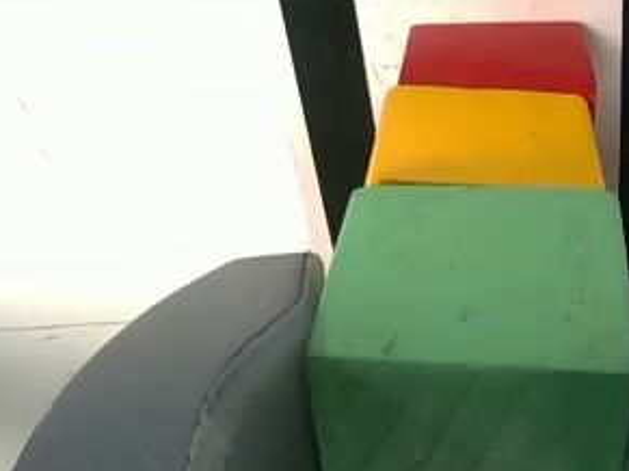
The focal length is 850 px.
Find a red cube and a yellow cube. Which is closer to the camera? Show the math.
Red cube: at (493, 57), depth ≈ 18.4 cm
Yellow cube: at (442, 135), depth ≈ 15.5 cm
Depths: 15.5 < 18.4
Closer to the camera: yellow cube
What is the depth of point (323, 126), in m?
0.22
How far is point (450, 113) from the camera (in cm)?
16.1
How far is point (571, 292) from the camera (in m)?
0.10
